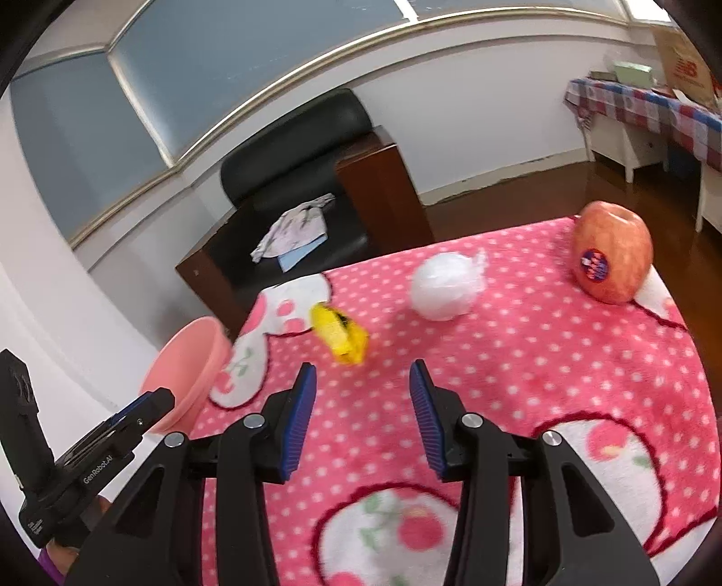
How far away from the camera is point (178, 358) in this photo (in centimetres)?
44.1

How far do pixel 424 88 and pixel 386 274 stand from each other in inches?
50.69

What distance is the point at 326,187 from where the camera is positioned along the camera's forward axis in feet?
3.801

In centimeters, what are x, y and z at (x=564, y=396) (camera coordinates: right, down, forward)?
(13.7, 6.8, 14.3)

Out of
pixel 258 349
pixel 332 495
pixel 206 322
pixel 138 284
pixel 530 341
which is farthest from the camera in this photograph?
pixel 138 284

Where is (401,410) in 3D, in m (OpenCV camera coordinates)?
(0.030, 0.088, 0.200)

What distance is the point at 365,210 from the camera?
76.1 cm

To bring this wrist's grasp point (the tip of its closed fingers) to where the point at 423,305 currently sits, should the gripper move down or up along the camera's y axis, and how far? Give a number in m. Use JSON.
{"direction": "up", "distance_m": 0.029}

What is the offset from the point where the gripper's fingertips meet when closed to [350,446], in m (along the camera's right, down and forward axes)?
(-0.011, 0.080, 0.065)

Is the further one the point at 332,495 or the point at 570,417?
the point at 332,495

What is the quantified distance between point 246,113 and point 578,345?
1.588m

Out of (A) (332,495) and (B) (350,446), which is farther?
(B) (350,446)

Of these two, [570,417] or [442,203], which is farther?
[442,203]

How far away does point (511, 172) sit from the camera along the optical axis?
1.317 m

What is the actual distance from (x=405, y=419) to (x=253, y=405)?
17.4cm

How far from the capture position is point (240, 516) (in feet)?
0.137

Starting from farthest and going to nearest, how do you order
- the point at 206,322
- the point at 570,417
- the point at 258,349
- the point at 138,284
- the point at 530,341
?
the point at 138,284, the point at 206,322, the point at 258,349, the point at 530,341, the point at 570,417

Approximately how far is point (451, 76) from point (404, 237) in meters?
0.990

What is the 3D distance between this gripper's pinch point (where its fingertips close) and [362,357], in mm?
128

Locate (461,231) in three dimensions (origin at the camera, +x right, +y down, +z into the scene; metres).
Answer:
(0.457, -0.301, 1.207)

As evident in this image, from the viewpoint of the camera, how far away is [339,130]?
107.6 cm

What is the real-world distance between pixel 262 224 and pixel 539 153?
1577 millimetres

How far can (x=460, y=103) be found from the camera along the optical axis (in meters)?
1.103

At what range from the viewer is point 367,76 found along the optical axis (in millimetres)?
1046

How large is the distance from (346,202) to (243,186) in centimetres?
58.2

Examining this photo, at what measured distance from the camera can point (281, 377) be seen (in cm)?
28.6

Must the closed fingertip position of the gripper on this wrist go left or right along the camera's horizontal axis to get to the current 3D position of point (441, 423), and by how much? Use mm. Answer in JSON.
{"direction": "right", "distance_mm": 24}
